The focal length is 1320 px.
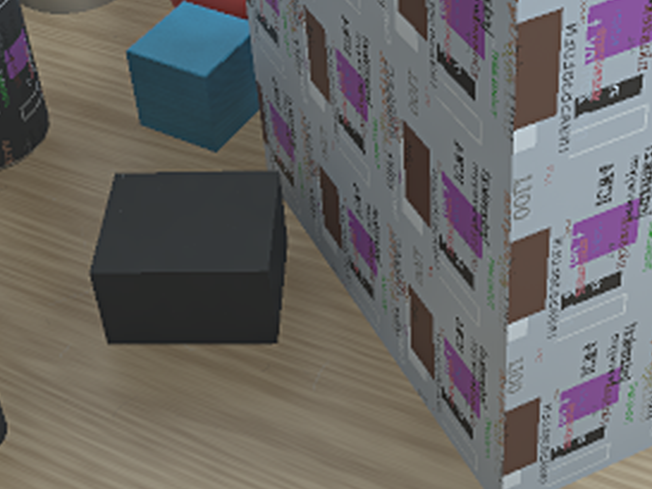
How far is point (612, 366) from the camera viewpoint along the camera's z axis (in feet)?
1.26

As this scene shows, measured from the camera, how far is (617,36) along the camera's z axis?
299 millimetres

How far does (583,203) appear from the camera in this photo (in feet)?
1.09

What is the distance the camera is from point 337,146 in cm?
42.9

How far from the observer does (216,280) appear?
44.3cm

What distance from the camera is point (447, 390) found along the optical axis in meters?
0.41

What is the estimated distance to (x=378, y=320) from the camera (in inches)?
17.96
